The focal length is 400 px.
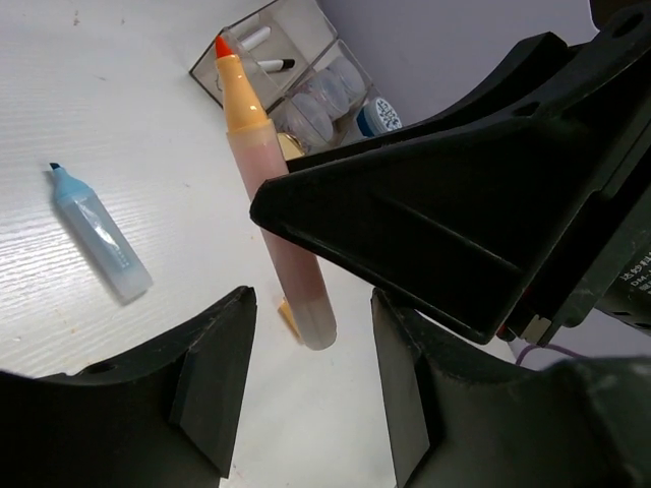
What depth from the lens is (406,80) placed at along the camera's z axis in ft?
2.303

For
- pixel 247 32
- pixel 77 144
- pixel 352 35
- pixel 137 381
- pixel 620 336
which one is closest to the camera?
pixel 137 381

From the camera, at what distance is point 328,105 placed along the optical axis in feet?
1.556

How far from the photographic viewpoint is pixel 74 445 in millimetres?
50

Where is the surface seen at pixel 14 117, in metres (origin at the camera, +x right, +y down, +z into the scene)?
(-0.207, -0.087, 0.259)

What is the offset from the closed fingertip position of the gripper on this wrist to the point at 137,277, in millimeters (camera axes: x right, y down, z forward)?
(-125, 3, 123)

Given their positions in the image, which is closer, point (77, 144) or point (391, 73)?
point (77, 144)

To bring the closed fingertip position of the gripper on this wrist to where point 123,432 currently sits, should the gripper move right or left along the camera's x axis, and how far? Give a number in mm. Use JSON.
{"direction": "left", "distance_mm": 24}

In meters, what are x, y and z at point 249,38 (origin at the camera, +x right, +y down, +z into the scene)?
(-0.096, -0.258, 0.481)

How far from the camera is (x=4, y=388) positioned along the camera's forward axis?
0.040 metres

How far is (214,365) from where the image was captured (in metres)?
0.096

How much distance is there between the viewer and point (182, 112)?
369 millimetres

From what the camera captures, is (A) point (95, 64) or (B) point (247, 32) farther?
(B) point (247, 32)

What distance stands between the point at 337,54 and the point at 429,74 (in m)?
0.192

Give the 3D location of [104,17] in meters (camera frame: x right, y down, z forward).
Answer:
(-0.194, -0.201, 0.341)

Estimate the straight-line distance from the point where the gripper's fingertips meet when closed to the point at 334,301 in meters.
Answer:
0.286

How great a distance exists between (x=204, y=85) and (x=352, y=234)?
1.151 feet

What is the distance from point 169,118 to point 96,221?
135 mm

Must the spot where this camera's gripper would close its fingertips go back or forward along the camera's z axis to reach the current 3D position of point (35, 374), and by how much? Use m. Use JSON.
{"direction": "forward", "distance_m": 0.070}

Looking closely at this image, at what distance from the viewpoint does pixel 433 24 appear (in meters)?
0.654

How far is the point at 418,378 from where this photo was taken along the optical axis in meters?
0.070

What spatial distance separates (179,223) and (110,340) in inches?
4.24

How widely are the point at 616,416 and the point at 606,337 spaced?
773 millimetres

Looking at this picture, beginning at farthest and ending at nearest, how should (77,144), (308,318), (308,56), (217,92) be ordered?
(308,56) → (217,92) → (77,144) → (308,318)

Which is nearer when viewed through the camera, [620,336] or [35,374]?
[35,374]

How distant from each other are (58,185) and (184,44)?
0.741 ft

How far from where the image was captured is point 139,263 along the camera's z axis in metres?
0.276
